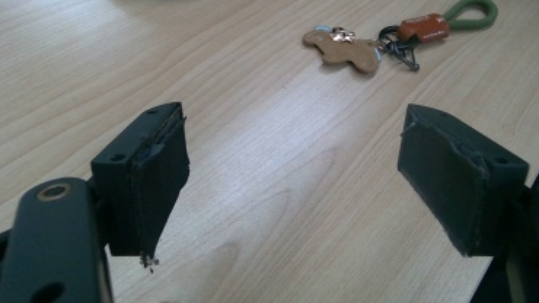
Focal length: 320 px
**Question:** How much length does the orange tag near (429, 26) have?
**Answer:** It comes to about 0.043 m.

**Question:** For this image, determine the depth of the orange tag near (429, 26).
**Answer:** About 0.239 m from the camera.

